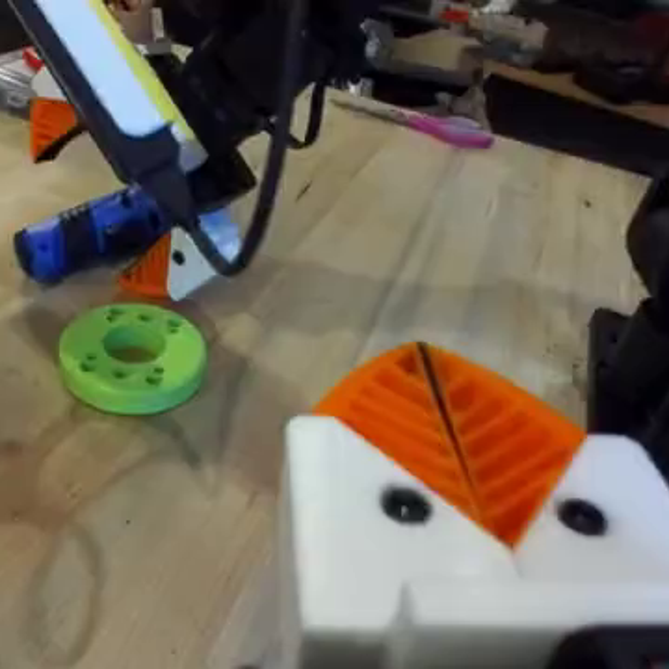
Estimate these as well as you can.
Judging by the image, how wide do you think the green disc is? Use a full sentence. Answer: Edge to edge, the green disc spans 8.5 cm.
the depth at the green disc? Use a full sentence. Answer: The range from the camera to the green disc is 43.3 cm.
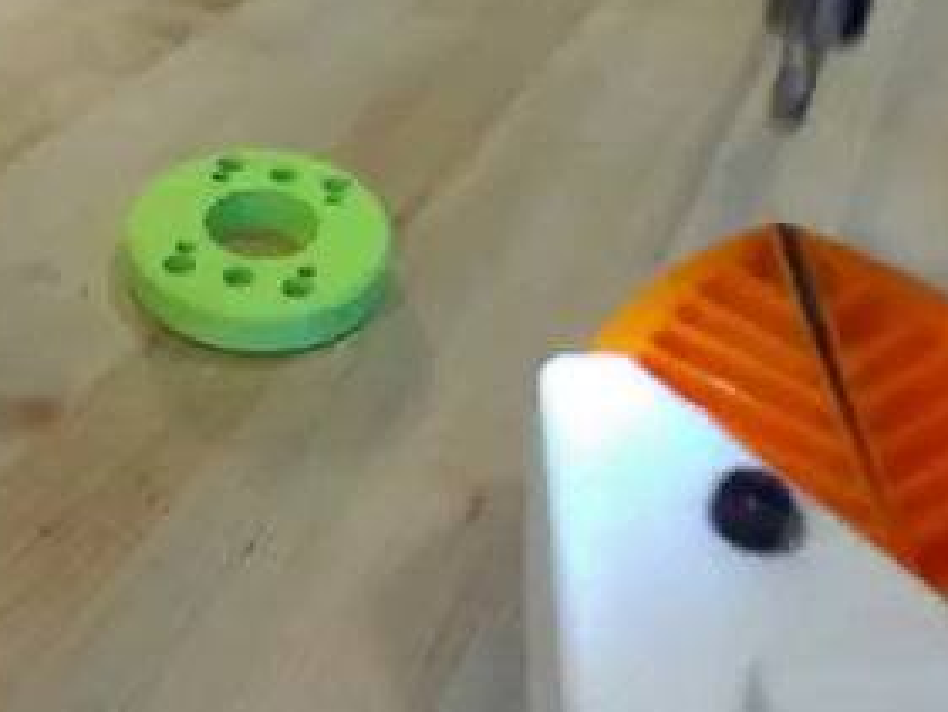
the depth at the green disc? Use a full sentence. Answer: The range from the camera to the green disc is 43.0 cm.
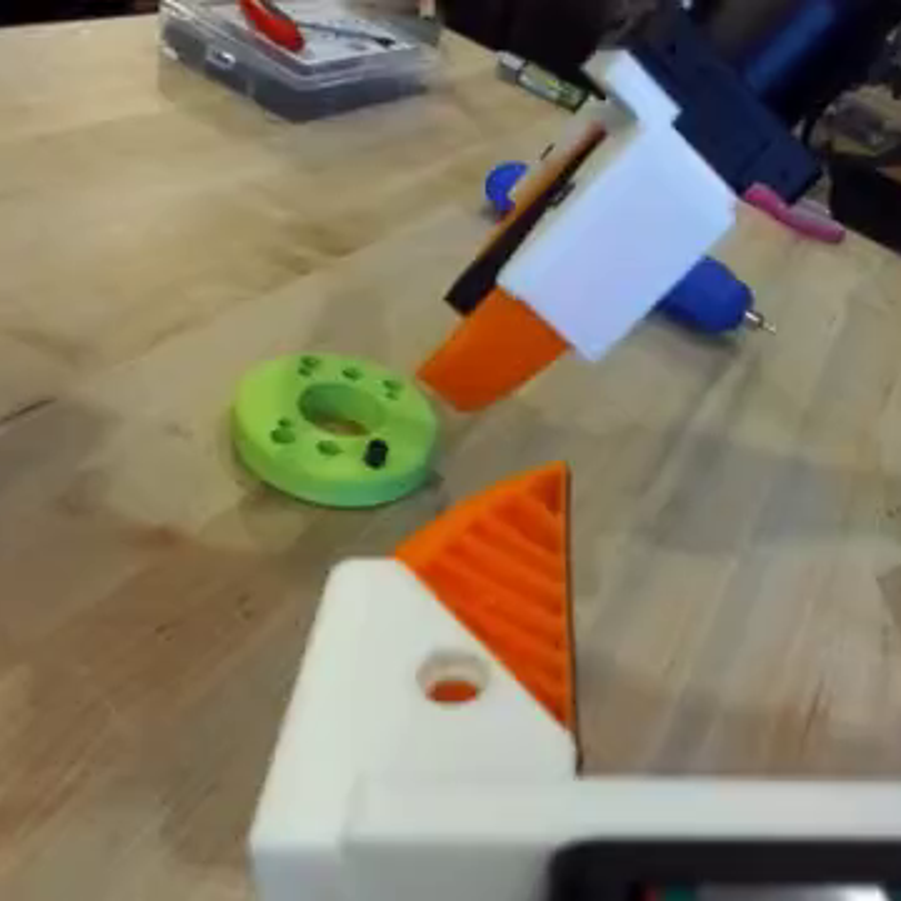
the depth at the round green disc? Use a full sentence. Answer: The range from the camera to the round green disc is 41.7 cm.
